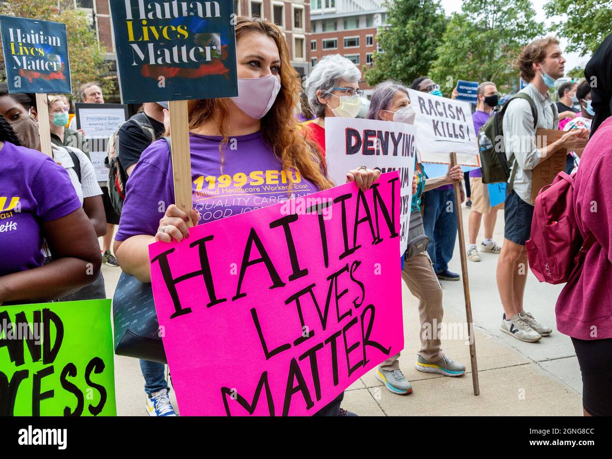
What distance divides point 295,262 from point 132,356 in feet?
2.06

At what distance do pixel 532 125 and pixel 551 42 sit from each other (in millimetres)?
766

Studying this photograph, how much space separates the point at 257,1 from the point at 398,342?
41.8m

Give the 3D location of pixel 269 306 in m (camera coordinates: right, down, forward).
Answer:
(-0.13, 0.26, 1.76)

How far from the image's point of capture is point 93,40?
1100 inches

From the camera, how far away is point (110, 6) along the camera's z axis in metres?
1.39

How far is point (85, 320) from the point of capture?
5.69 ft

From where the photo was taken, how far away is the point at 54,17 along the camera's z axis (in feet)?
70.5

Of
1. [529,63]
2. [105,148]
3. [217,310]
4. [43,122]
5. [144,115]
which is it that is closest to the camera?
[217,310]

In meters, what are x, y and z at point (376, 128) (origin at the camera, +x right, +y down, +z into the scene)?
(0.37, -0.53, 2.72)

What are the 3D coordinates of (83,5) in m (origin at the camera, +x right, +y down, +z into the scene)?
(-15.37, -15.52, 35.54)

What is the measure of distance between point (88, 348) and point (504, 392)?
9.23 ft

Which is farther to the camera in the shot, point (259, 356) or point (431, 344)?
point (431, 344)

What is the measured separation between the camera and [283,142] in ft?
6.69

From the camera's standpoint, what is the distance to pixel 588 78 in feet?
6.85

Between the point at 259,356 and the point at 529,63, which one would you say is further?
the point at 529,63

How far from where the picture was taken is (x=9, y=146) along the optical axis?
1773 mm

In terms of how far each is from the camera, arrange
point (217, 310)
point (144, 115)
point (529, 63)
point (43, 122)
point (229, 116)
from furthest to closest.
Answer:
point (529, 63), point (144, 115), point (43, 122), point (229, 116), point (217, 310)

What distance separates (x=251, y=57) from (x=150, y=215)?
718 millimetres

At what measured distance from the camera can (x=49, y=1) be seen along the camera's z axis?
68.1 ft

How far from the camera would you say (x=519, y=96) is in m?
4.19

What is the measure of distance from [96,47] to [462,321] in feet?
95.3

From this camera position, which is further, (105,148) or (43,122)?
(105,148)
